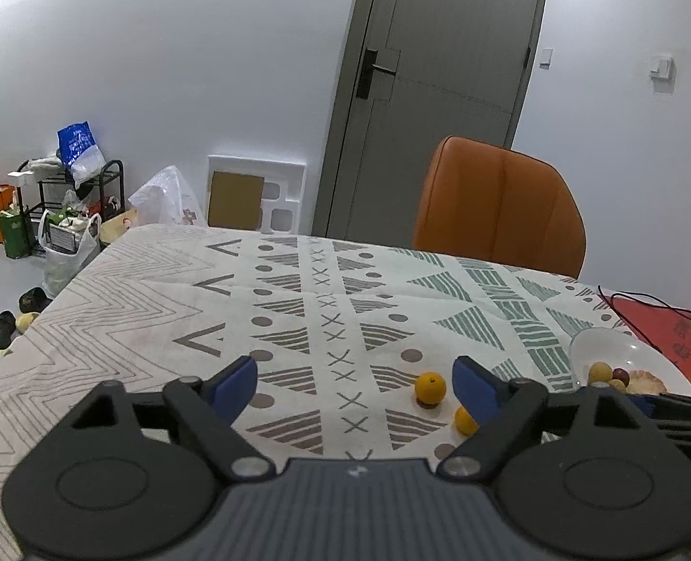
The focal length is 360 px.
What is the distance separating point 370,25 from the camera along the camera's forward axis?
4.195ft

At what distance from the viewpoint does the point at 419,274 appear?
44.3 cm

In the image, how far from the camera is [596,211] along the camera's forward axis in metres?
1.030

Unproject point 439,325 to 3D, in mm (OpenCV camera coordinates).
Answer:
(92, 44, 347)

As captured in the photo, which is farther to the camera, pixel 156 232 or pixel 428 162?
pixel 428 162

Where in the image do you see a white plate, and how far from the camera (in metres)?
[599, 345], 0.319 metres

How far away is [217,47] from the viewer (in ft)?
4.177

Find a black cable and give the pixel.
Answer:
[662,309]

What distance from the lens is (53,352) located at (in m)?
0.216

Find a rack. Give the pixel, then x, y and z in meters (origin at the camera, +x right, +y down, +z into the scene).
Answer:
(122, 184), at (-1.111, -0.468, 1.502)

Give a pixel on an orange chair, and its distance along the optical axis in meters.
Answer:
(499, 207), 0.759 meters

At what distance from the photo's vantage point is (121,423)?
0.220 ft

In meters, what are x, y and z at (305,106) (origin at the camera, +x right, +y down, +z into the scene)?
(-0.179, -0.766, 1.456)

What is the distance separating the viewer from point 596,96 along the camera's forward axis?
38.40 inches

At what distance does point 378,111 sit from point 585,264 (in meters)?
1.077

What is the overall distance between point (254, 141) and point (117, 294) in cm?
138.6

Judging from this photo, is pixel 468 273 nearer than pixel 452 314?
No

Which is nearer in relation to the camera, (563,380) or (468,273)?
(563,380)

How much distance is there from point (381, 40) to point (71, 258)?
63.90 inches

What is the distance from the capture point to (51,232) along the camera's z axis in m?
1.198

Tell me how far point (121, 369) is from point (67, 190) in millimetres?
1753
